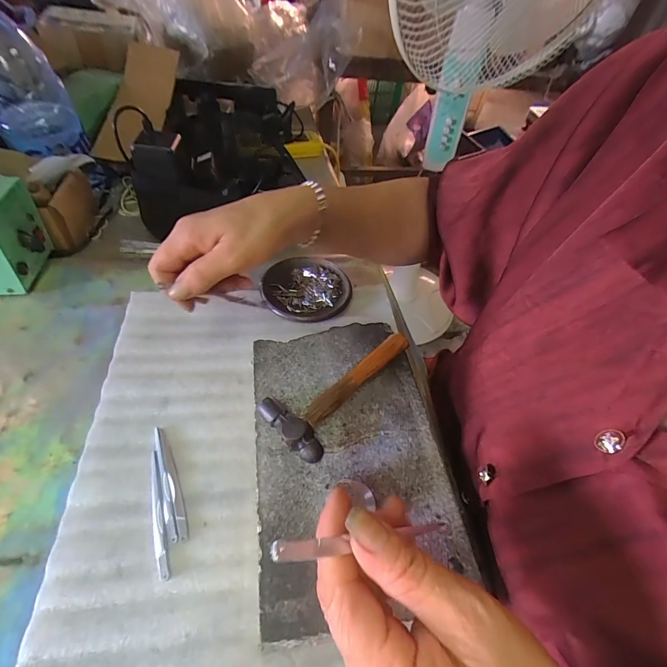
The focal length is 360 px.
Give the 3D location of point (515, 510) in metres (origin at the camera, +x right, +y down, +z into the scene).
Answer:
(0.118, 0.115, 0.232)

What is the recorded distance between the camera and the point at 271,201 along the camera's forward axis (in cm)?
28.8

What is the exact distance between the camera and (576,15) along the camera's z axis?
1.817 ft

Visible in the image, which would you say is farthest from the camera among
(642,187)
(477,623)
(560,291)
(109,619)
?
(109,619)

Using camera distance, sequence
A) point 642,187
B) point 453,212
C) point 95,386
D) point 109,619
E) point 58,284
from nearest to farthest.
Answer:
1. point 642,187
2. point 109,619
3. point 453,212
4. point 95,386
5. point 58,284

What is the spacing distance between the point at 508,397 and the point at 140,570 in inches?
11.93

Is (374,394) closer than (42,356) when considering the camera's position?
Yes

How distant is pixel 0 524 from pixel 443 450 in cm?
39.7

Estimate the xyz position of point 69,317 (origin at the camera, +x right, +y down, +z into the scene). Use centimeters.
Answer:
(-31.0, -1.9, 41.9)

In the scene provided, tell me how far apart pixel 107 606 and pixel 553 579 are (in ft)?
0.989

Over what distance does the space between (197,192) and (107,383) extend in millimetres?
303

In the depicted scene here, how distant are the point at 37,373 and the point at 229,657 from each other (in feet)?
1.059

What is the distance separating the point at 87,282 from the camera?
0.454 m

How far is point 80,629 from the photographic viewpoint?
0.250 metres

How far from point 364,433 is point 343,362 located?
72 mm

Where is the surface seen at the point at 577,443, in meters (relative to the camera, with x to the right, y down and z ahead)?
(0.139, 0.063, 0.204)

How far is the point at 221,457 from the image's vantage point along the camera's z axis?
1.089 feet

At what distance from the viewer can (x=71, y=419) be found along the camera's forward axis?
0.344 meters

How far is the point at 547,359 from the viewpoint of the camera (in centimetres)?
22.7

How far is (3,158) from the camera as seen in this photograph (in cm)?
50.2

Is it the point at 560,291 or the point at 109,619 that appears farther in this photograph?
the point at 109,619

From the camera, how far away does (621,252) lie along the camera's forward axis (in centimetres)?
20.3

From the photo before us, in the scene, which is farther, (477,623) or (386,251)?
(386,251)
